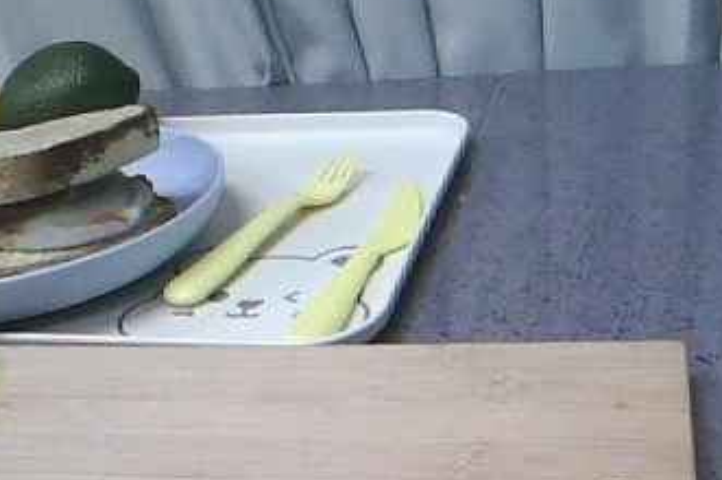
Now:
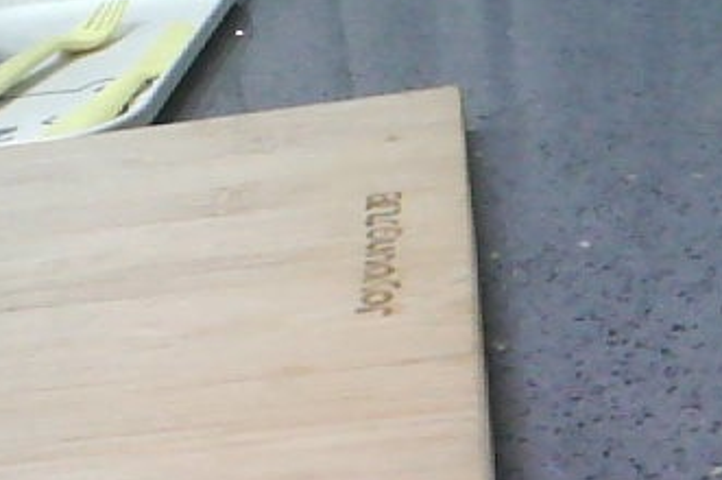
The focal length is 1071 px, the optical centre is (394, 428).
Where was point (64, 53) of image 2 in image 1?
[302, 208]
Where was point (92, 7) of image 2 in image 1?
[326, 152]
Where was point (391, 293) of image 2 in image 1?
out of view
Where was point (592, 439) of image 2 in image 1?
out of view
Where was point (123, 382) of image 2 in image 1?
out of view
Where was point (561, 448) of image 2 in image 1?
out of view
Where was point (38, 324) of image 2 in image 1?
out of view
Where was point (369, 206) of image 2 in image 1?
out of view
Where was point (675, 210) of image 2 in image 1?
out of view
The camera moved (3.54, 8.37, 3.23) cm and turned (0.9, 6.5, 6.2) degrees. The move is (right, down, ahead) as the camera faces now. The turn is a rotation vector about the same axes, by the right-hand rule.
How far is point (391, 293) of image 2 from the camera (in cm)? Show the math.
In image 1: out of view, so can't triangulate
Depth: about 25.8 cm
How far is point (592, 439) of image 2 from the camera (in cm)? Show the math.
In image 1: out of view, so can't triangulate
Depth: about 22.8 cm
